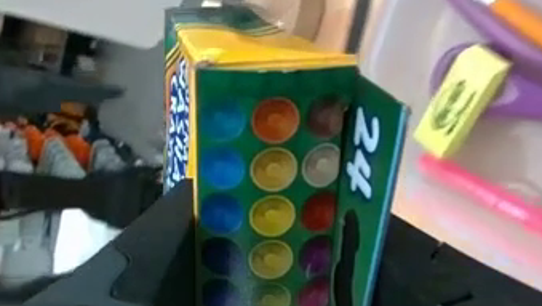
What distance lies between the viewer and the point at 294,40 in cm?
9.4

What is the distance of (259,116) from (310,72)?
0.033 ft

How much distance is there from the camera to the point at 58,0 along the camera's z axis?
473mm

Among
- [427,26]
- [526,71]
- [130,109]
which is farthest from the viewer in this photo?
[130,109]

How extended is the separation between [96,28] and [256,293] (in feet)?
1.588

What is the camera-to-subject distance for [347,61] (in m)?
0.081

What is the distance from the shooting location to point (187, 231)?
3.17 inches

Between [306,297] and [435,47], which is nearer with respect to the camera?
[306,297]

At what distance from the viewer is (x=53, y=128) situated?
369.0 cm

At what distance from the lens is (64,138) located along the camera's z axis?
3.459 m

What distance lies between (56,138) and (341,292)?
10.994 feet

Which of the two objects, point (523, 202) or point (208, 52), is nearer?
point (208, 52)

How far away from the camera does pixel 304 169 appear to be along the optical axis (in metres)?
0.084

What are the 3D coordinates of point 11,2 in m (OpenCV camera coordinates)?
(-0.251, -0.145, 0.461)

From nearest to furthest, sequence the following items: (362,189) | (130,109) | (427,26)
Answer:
(362,189), (427,26), (130,109)

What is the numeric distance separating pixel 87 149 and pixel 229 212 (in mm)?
3408

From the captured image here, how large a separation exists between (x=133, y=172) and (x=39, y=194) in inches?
5.10

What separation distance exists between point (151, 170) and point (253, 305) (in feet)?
2.089

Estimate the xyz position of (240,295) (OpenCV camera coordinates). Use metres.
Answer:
(-0.006, 0.024, 0.090)

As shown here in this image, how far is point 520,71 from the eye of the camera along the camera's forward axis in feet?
0.718

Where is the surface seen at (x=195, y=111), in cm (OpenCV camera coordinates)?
(-1.2, -0.6, 7.8)

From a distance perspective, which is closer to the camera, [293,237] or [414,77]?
[293,237]

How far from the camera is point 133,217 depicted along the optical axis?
26.85 inches
